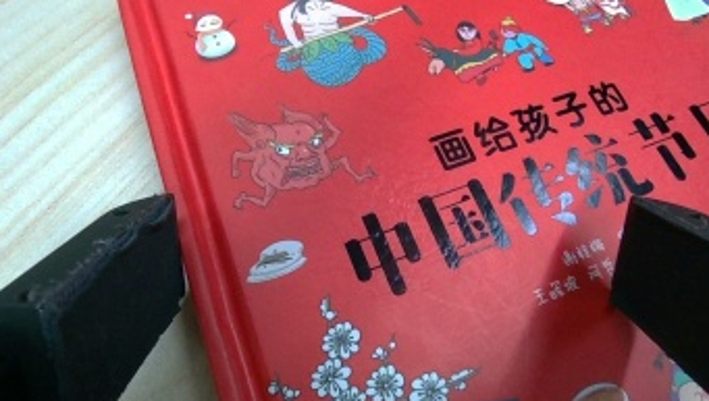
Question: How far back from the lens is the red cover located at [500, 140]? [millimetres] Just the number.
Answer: 98

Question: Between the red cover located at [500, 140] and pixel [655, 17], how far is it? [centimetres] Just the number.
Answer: 6.4

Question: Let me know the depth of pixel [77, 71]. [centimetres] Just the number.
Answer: 11.7

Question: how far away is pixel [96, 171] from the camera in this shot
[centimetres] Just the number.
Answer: 10.8

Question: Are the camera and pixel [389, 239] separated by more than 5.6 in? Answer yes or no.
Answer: no

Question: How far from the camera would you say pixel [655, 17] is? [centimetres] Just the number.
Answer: 11.7

